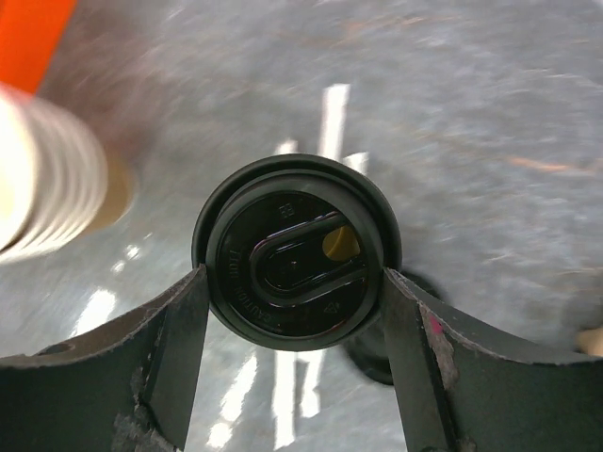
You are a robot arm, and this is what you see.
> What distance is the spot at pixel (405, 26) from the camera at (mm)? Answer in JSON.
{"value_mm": 324}
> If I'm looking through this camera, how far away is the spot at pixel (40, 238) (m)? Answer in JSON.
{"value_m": 0.186}
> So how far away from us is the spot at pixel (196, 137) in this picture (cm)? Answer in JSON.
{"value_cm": 31.6}
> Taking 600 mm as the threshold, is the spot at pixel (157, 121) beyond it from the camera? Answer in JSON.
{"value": false}
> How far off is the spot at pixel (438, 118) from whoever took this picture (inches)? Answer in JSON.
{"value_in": 12.9}
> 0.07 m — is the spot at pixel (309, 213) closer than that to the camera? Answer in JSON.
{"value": false}
